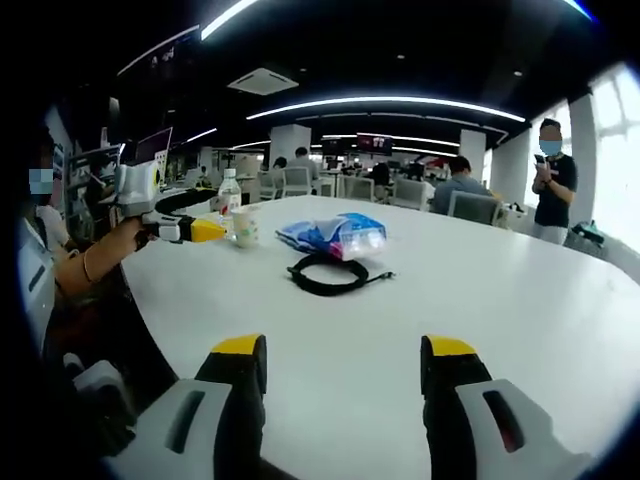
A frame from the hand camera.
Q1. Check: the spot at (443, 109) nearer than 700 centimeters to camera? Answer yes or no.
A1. Yes.

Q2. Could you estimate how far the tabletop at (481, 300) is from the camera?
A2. About 30 centimeters.

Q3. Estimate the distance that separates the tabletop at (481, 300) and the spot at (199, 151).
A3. About 706 centimeters.

